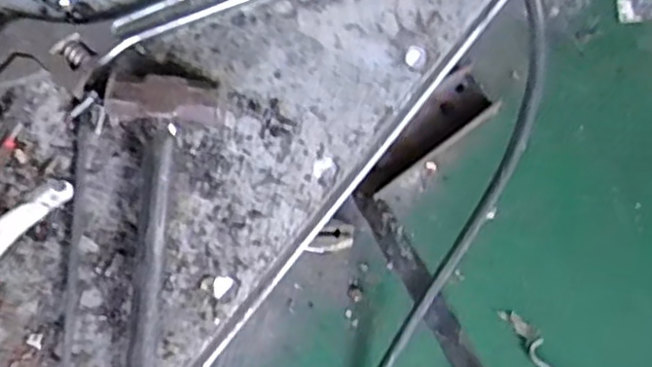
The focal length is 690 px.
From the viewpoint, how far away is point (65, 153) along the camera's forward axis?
0.667 m

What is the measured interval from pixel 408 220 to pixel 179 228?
0.650 m

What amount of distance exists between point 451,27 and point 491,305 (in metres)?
0.628

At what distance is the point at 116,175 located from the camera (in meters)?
0.661

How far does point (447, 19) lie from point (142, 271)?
0.397 m

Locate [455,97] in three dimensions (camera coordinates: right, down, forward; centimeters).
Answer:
(24.1, -15.8, 128.1)

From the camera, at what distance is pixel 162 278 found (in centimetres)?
62.7

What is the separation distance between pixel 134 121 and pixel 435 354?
705mm

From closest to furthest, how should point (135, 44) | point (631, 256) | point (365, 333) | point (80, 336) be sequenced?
point (80, 336) → point (135, 44) → point (365, 333) → point (631, 256)

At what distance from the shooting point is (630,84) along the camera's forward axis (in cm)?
136.9

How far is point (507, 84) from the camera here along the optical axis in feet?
4.092

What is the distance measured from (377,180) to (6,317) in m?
0.723

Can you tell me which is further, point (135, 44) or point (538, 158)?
point (538, 158)

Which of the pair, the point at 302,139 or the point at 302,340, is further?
the point at 302,340

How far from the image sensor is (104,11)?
70.0 cm

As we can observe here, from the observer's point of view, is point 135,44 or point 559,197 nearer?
point 135,44

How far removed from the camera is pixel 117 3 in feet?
2.323

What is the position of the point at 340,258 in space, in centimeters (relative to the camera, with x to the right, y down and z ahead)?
(2.5, 13.1, 119.5)

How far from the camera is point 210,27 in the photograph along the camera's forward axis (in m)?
0.703

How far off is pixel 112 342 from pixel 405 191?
0.722 meters

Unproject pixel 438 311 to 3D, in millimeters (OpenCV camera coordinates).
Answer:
(196, 223, 1190)

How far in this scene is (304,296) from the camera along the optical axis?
118.2cm

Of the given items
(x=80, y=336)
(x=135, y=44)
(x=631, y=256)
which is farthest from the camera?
(x=631, y=256)
